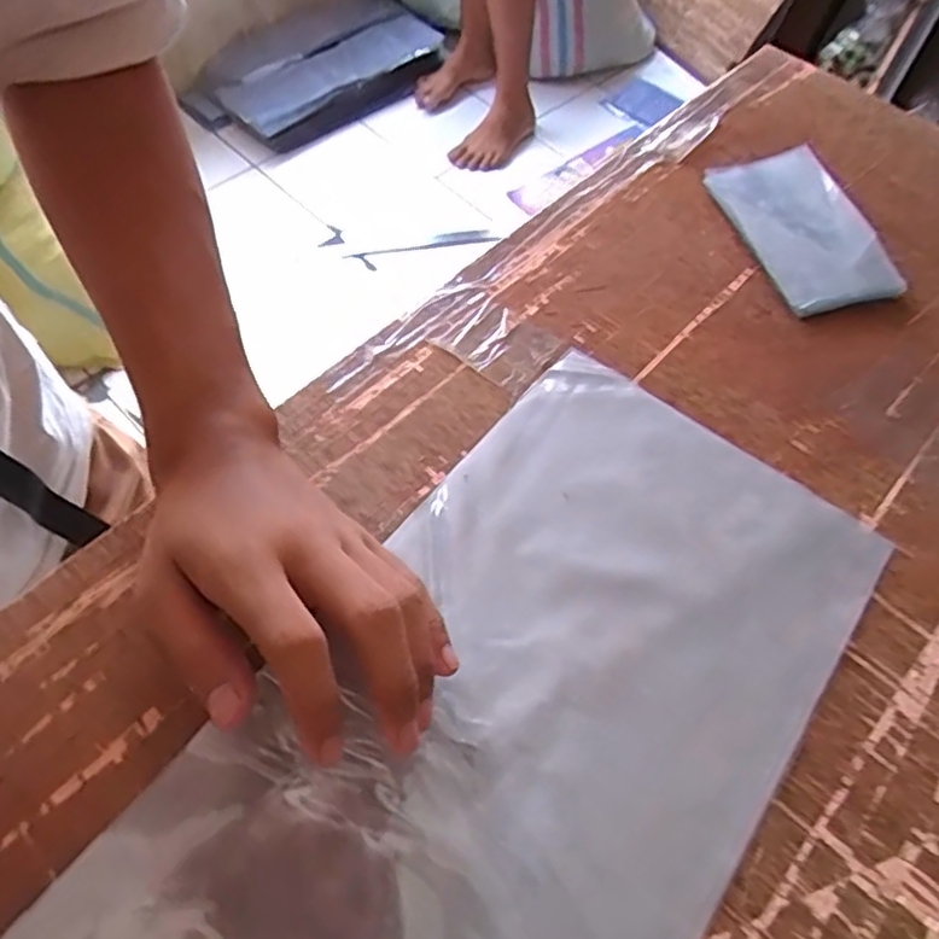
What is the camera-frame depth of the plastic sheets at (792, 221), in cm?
46.4
